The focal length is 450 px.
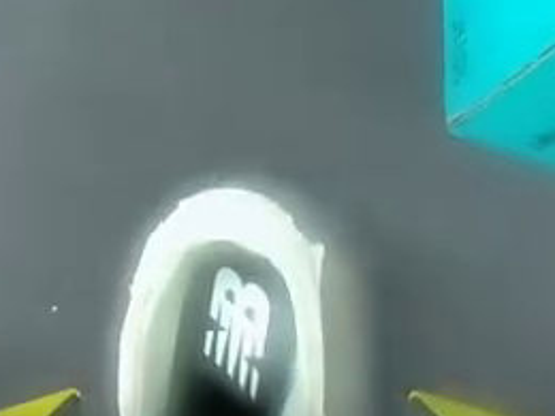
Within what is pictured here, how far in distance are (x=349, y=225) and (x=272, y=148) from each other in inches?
2.45

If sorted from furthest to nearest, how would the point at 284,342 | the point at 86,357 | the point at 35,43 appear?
the point at 35,43, the point at 86,357, the point at 284,342

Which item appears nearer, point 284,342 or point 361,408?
point 284,342

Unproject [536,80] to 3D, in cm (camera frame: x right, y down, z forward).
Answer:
(11.9, -6.0, 17.7)

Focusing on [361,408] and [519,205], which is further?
[519,205]

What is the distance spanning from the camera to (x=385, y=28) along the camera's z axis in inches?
10.76

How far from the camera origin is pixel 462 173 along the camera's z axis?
265mm

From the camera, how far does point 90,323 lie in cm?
24.1

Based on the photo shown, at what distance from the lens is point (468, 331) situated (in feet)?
0.832

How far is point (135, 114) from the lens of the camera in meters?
0.257

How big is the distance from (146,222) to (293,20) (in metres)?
0.155

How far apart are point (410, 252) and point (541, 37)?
0.474 ft

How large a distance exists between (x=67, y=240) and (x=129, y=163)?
59 mm

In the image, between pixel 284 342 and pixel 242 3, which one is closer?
pixel 284 342

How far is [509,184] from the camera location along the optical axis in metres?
0.266

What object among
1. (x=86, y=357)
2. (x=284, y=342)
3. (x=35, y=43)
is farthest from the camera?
(x=35, y=43)

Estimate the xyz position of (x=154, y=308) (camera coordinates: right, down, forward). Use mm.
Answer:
(-48, 39, 169)

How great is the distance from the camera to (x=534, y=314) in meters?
0.257

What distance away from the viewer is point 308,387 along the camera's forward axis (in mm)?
167

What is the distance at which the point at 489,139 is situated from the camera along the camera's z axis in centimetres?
25.9

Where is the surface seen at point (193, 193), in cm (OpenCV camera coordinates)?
(-4.8, -0.9, 25.3)

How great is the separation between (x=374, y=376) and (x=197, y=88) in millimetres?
200

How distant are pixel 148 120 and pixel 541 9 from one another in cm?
21.7
